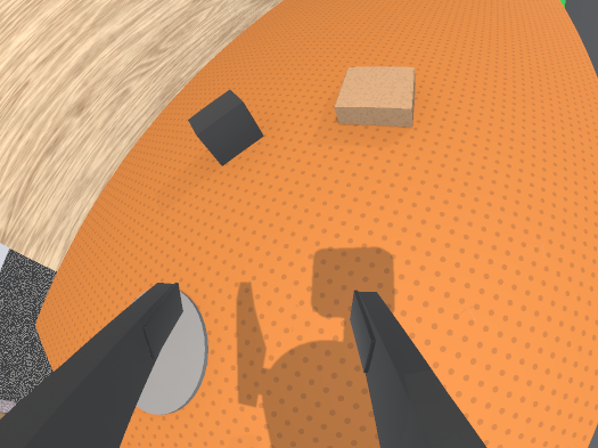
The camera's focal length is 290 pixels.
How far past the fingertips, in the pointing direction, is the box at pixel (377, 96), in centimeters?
13.5 cm
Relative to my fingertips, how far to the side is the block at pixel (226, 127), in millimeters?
left 47 mm
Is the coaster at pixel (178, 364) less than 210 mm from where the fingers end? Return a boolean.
true
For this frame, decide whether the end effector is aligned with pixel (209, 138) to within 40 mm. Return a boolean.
false
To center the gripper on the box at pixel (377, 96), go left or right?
right
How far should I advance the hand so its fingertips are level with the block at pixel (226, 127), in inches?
5.9 in
